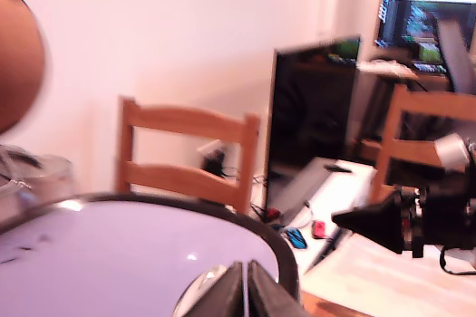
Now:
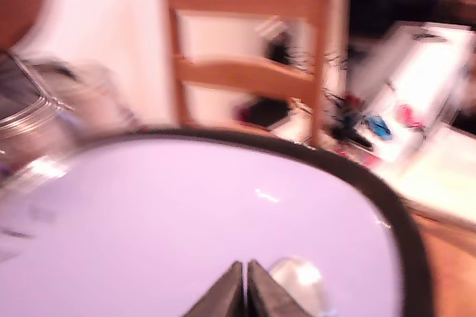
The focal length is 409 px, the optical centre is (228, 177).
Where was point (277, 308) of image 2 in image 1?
on the gripper
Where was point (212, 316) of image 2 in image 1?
on the gripper
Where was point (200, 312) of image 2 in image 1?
on the gripper
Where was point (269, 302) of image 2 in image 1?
on the gripper
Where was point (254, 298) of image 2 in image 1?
on the gripper
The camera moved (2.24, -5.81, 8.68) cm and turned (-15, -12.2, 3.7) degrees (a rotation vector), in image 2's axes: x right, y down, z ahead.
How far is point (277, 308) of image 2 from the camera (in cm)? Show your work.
Same point in image 1: it moves with the camera, so can't triangulate
Depth ≈ 9.7 cm
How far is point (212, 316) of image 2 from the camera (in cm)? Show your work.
Same point in image 1: it moves with the camera, so can't triangulate
Depth ≈ 9.4 cm
